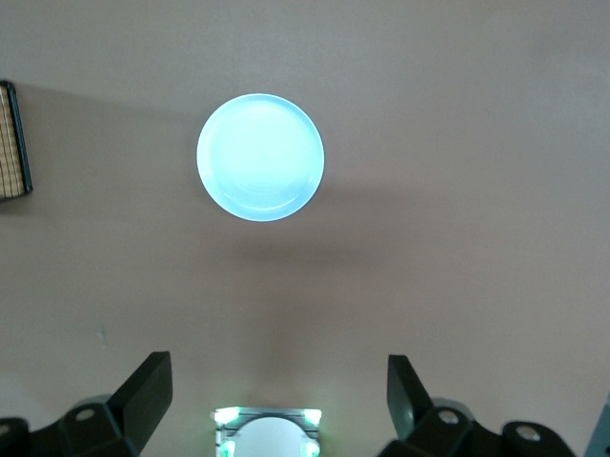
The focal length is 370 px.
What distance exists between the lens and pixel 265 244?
59.8cm

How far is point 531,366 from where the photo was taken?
0.70 m

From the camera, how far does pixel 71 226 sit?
1.879 feet

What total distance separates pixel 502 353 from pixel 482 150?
387 millimetres

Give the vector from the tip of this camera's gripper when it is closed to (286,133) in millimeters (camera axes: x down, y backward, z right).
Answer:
(-201, -379, -20)

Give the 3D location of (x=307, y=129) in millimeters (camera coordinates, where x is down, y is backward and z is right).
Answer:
(-148, -538, 0)

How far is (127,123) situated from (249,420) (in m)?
0.56

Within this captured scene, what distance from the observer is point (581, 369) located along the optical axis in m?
0.71

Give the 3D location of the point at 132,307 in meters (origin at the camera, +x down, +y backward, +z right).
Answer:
(0.132, -0.620, -0.295)

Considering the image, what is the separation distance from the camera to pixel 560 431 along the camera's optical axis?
0.76m

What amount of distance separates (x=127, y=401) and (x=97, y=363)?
0.65 m

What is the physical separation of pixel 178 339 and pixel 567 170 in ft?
2.32

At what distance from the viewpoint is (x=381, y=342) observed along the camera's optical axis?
666mm

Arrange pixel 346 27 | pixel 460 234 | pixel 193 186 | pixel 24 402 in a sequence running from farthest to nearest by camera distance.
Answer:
pixel 24 402 → pixel 460 234 → pixel 193 186 → pixel 346 27

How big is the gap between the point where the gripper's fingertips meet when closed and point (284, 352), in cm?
52.5

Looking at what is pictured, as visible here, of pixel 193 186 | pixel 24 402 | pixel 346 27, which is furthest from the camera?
pixel 24 402

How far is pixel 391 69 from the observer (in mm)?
526

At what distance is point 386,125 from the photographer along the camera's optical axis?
55.0 centimetres

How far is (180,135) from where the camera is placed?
21.26 inches

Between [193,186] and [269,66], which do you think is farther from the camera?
[193,186]

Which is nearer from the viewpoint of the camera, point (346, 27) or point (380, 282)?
point (346, 27)

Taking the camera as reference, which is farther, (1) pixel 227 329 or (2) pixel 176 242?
(1) pixel 227 329

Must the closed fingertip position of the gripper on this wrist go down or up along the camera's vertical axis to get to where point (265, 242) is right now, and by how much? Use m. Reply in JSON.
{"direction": "up", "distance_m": 0.040}

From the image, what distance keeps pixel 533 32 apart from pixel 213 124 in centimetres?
47.4

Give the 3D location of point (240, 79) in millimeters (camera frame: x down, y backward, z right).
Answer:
(-214, -521, -95)

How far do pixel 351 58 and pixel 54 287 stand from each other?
59.1cm

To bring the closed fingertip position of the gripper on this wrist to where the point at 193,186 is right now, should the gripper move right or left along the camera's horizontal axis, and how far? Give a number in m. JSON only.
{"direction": "left", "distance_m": 0.164}
